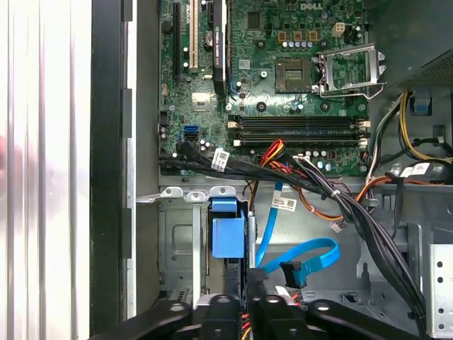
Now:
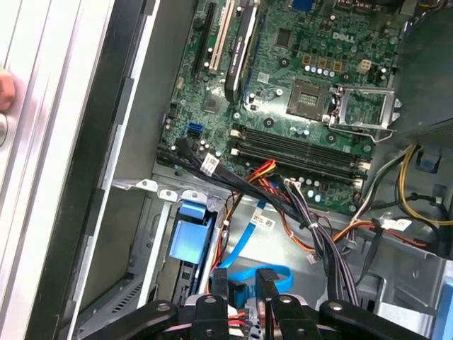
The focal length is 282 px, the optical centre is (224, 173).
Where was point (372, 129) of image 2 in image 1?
[362, 87]
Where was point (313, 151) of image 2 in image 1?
[311, 123]
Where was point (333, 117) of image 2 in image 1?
[321, 85]
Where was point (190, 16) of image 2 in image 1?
[157, 21]
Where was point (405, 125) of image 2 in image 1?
[394, 74]
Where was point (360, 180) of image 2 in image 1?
[365, 139]
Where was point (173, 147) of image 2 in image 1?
[175, 154]
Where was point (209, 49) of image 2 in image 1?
[185, 49]
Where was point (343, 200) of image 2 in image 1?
[352, 163]
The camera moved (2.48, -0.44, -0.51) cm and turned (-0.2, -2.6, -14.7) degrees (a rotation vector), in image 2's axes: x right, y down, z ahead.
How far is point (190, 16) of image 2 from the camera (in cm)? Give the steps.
Match in image 1: (157, 21)
Lens distortion: small
Corrected for the turn = (157, 21) rotated by (0.2, 2.6, 14.7) degrees = (211, 10)
Disparity in x = 211 - 190 = 21 px
Pixels from centre = 211 - 224 = -13 px
Depth = (focal length * move right - pixels from centre * move ahead) / disparity = (282 * 2.48 - (-13) * (-0.51)) / 21 = (699.36 - 6.63) / 21 = 692.73 / 21 = 33.0 cm
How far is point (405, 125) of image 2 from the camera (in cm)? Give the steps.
Match in image 1: (394, 74)
Lens distortion: small
Corrected for the turn = (394, 74) rotated by (0.2, 2.6, 14.7) degrees = (433, 119)
Disparity in x = 433 - 405 = 28 px
Pixels from centre = 433 - 224 = 209 px
Depth = (focal length * move right - pixels from centre * move ahead) / disparity = (282 * 2.48 - 209 * (-0.51)) / 28 = (699.36 - (-106.59)) / 28 = 805.95 / 28 = 28.8 cm
